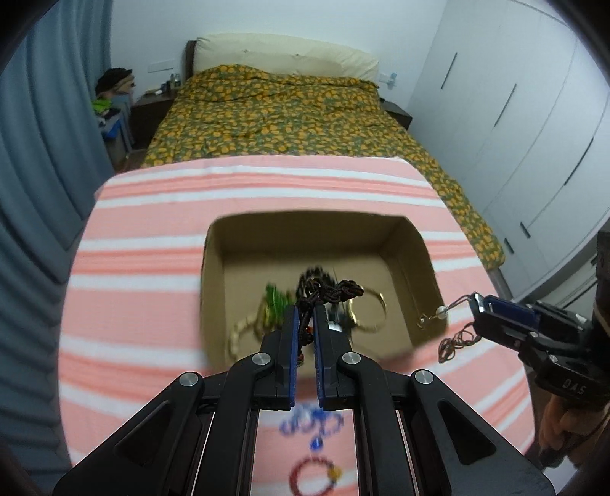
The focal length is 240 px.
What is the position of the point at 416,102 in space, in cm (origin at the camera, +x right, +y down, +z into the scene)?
(129.4, -170.6, 204.7)

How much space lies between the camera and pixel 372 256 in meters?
0.400

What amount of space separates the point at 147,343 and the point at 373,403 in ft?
1.028

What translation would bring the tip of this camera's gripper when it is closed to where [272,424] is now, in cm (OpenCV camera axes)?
(-3.6, 17.5, 10.1)

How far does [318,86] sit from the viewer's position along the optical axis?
62.47 inches

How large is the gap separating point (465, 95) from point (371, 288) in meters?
2.321

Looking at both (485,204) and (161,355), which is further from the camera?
(485,204)

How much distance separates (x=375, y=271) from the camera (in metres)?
0.385

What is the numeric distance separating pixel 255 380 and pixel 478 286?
53.5cm

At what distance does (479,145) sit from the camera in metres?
1.468

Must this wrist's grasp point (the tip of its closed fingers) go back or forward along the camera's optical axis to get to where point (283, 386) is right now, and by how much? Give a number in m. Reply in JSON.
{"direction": "back", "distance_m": 0.059}

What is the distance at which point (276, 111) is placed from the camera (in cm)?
134.8

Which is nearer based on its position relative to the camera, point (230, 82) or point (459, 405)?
point (459, 405)

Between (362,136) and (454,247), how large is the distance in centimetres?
114.0

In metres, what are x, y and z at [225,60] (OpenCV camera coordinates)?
(-0.611, -1.516, 1.322)

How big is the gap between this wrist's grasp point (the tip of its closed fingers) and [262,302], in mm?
201

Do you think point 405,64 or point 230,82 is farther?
point 405,64

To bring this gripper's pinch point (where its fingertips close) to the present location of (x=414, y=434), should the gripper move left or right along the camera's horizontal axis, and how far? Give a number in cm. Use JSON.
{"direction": "right", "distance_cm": 3.5}

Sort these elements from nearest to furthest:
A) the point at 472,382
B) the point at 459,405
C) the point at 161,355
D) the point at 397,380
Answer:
1. the point at 459,405
2. the point at 397,380
3. the point at 161,355
4. the point at 472,382

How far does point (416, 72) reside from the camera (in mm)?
1816

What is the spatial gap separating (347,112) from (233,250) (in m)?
1.690

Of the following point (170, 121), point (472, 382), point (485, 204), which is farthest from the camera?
point (485, 204)

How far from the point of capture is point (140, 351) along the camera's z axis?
0.799ft

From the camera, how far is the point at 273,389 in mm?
70

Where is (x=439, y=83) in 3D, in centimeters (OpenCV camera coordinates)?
(141.5, -175.6, 165.8)

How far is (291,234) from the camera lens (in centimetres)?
33.7

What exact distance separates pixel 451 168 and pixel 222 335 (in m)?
2.388
